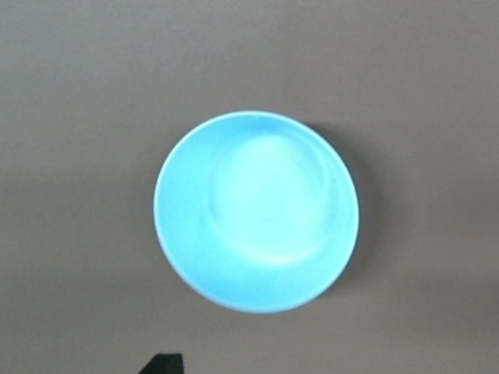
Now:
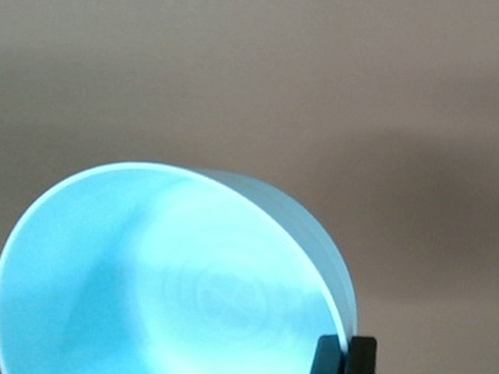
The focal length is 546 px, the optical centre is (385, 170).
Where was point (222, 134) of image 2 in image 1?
[187, 99]
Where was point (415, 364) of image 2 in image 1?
[401, 362]
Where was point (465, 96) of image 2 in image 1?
[441, 50]
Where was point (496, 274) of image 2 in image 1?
[485, 250]
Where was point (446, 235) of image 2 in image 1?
[428, 206]
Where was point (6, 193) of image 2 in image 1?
out of view
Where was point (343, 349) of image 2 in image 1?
on the gripper
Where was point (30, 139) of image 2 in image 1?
out of view
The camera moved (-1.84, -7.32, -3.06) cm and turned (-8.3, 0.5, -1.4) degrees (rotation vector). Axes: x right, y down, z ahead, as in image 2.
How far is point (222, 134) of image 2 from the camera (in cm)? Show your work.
Match in image 1: (187, 99)
Lens distortion: small
Without the rotation = (187, 99) rotated by (8.3, -0.5, 1.4) degrees = (178, 11)
Disparity in y = 11 − 134 = -123 px
Pixels from centre = 11 − 170 = -159 px
Depth = (focal length × move down − pixels from centre × move ahead) ÷ disparity = (546 × (-7.32) − (-159) × (-3.06)) ÷ (-123) = (-3996.72 − 486.54) ÷ (-123) = -4483.26 ÷ (-123) = 36.4 cm
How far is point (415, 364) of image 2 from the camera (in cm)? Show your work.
Match in image 1: (401, 362)
Lens distortion: small
Without the rotation = (401, 362) rotated by (8.3, -0.5, 1.4) degrees = (392, 277)
Disparity in y = 277 − 364 = -87 px
Pixels from centre = 277 − 170 = 107 px
Depth = (focal length × move down − pixels from centre × move ahead) ÷ disparity = (546 × (-7.32) − 107 × (-3.06)) ÷ (-87) = (-3996.72 − (-327.42)) ÷ (-87) = -3669.3 ÷ (-87) = 42.2 cm
